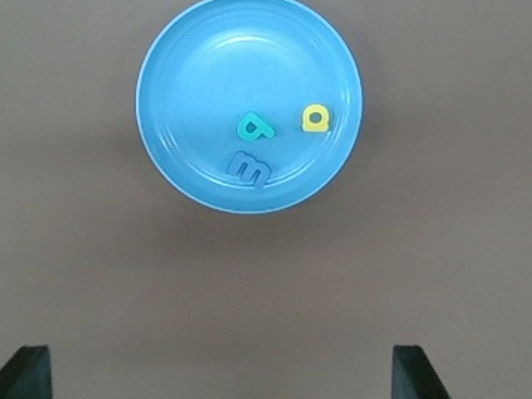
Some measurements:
To face the blue plate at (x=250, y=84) head-on, the hand should translate 1 mm to the right and 80 mm up.
Ignoring sideways offset, the blue plate is ahead of the fingertips along the approach axis by 370 mm.
